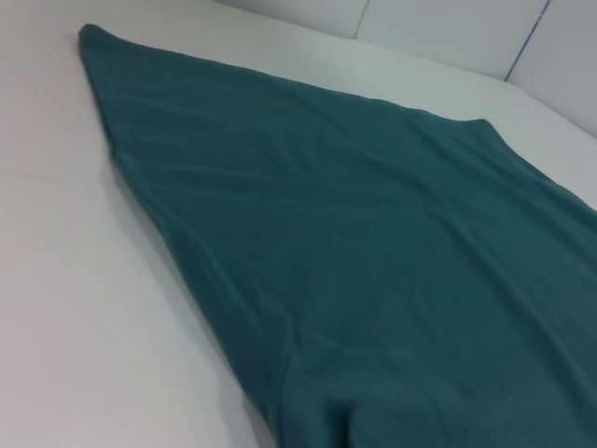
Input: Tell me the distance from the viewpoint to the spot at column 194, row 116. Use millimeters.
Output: 478 mm
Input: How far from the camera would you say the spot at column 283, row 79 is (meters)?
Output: 0.640 m
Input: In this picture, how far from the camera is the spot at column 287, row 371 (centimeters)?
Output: 25.3 cm
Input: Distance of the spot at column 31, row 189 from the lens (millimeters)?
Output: 319 mm
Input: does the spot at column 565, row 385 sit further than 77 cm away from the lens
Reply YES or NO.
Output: NO
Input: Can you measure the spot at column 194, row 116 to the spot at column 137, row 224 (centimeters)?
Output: 17.7 cm
